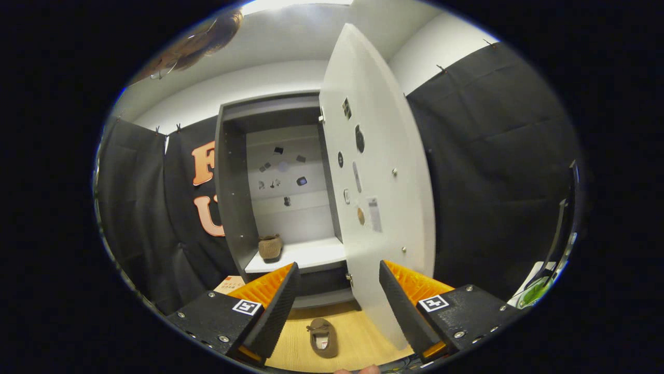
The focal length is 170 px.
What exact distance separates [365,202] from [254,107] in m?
0.484

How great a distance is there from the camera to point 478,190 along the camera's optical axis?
0.673 meters

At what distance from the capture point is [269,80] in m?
1.165

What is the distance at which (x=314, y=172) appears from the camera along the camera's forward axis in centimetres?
74.7

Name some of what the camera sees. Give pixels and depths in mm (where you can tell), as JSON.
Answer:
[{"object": "wooden floor", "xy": [358, 337]}, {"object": "cabinet shelf", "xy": [312, 255], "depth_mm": 516}]

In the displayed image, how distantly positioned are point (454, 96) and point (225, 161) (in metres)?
1.183

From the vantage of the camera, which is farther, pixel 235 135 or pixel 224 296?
pixel 235 135

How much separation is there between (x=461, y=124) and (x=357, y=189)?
86.2cm

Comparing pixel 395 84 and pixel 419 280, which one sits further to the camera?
pixel 395 84

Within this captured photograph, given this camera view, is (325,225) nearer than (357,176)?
No

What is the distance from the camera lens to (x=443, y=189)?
0.872 meters

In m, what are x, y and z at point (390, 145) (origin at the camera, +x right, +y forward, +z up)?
(0.064, 0.189, 0.067)

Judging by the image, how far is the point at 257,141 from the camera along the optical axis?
696 millimetres

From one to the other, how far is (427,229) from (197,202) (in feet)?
3.576

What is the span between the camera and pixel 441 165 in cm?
86.0

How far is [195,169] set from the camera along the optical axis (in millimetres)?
763

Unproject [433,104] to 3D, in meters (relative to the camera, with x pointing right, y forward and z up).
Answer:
(0.612, 0.800, 0.645)

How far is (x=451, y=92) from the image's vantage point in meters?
0.652
